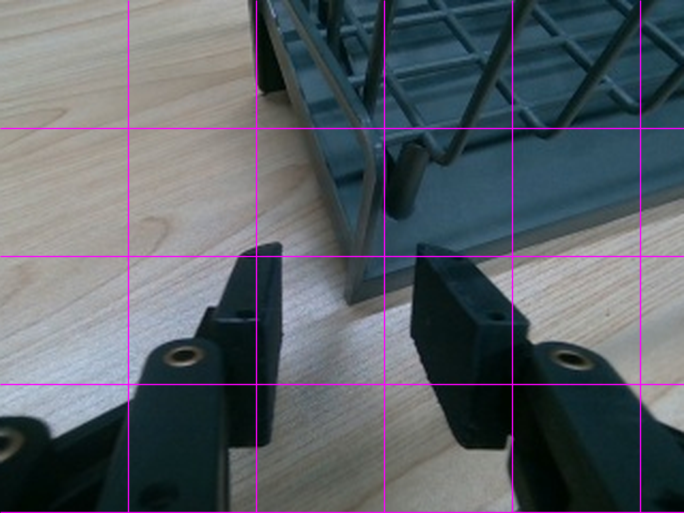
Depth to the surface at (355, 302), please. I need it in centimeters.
From the viewpoint of this photo, the surface at (355, 302) is 13.5cm away.
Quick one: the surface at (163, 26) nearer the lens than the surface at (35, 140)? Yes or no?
no
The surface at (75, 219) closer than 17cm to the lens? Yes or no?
yes
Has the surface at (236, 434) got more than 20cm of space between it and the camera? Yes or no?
no
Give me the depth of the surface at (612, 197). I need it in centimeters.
From the lens, the surface at (612, 197) is about 15.1cm away.
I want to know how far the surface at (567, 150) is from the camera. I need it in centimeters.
The distance from the camera to the surface at (567, 150) is 15.6cm.
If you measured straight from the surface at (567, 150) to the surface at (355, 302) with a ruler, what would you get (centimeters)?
Going straight from the surface at (567, 150) to the surface at (355, 302) covers 8.6cm.
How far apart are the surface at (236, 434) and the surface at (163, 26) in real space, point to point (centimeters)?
The estimated distance from the surface at (163, 26) to the surface at (236, 434) is 17.6cm.
